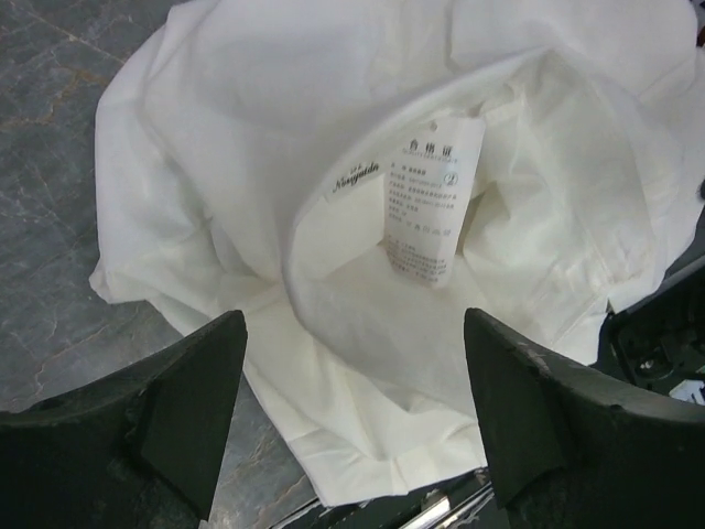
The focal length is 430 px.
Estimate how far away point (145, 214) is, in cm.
24.7
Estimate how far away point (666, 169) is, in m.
0.248
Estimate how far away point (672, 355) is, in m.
0.358
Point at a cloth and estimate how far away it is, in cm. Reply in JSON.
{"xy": [248, 104], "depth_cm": 22.2}
